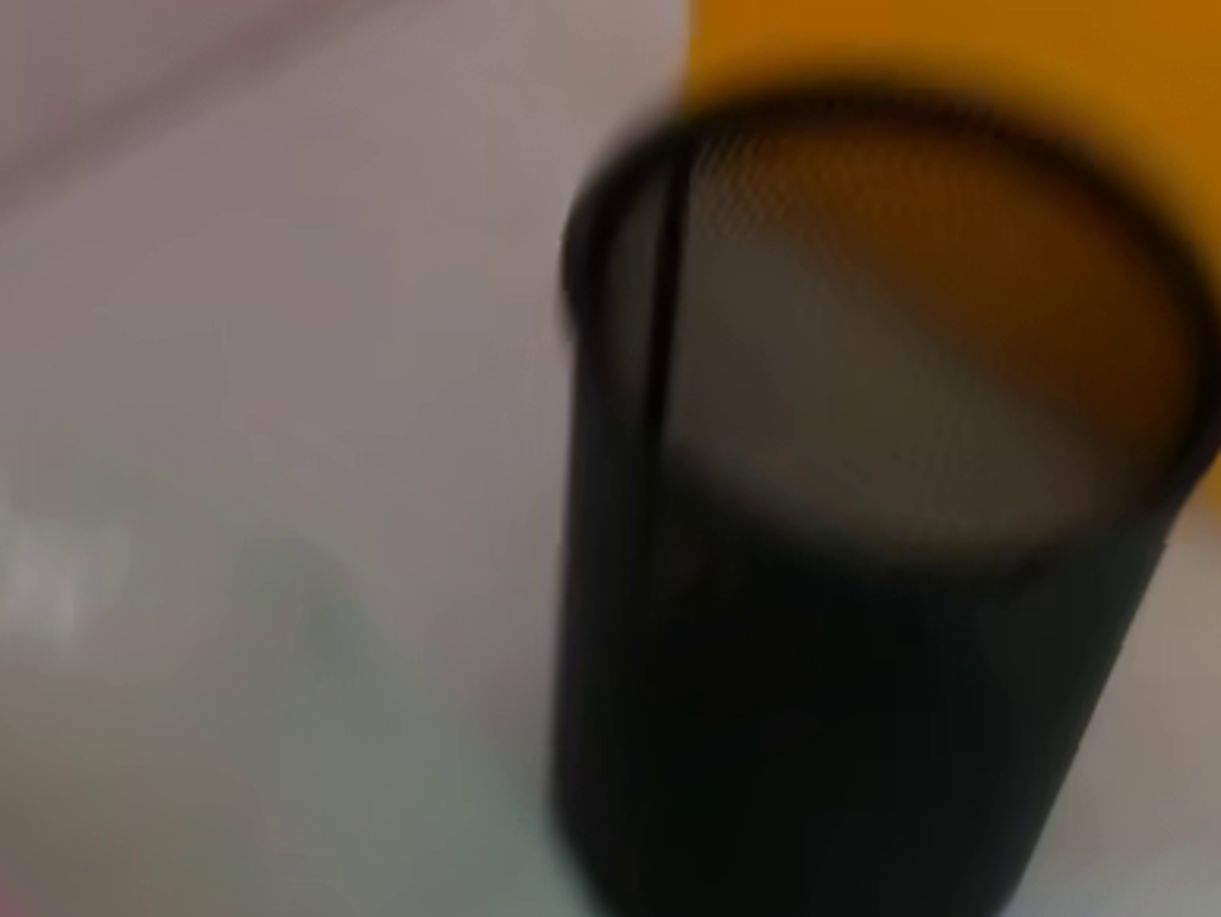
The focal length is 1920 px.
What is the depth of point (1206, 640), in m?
0.331
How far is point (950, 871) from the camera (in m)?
0.279
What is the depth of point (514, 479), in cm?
32.6
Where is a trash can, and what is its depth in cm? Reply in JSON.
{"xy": [909, 377], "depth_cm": 28.3}
